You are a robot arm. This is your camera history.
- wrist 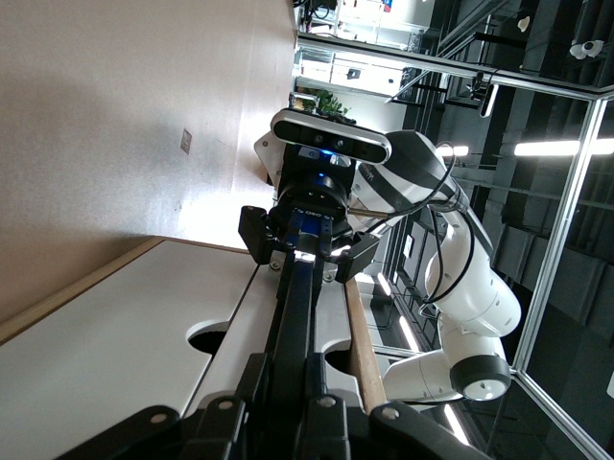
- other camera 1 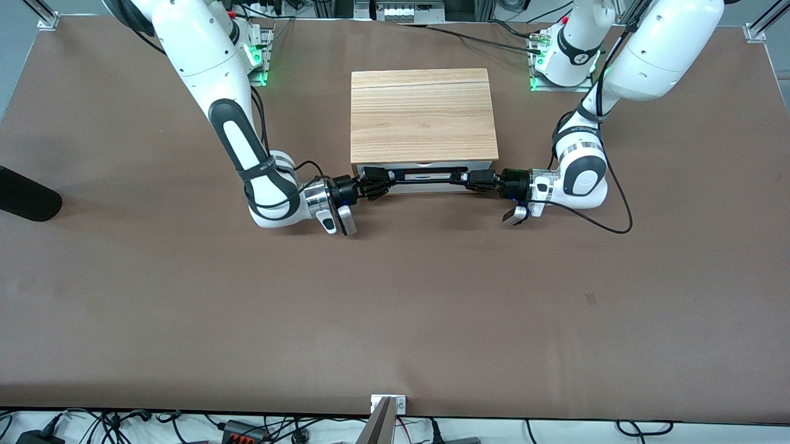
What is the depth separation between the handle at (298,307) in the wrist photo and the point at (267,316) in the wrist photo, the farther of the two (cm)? 5 cm more distance.
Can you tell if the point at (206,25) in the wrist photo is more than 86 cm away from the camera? No.
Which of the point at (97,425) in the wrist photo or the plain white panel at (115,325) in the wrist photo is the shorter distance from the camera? That's the point at (97,425) in the wrist photo.
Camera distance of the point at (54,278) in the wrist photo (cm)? Looks like 23 cm.
